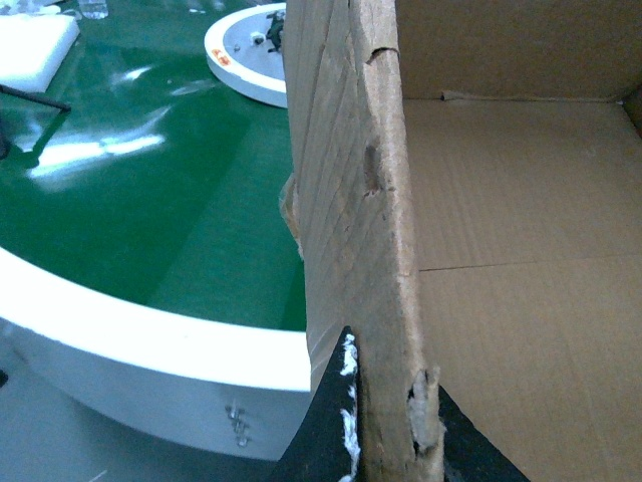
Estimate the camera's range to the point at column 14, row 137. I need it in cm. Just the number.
65.1
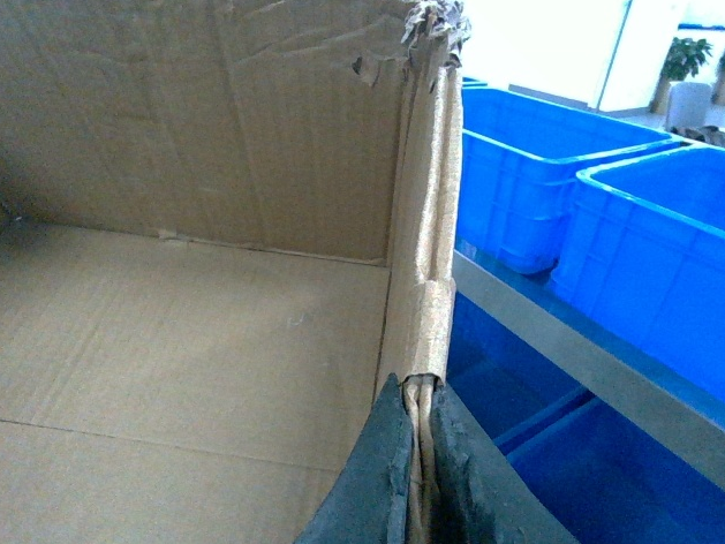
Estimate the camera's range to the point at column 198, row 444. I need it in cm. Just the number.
25.4
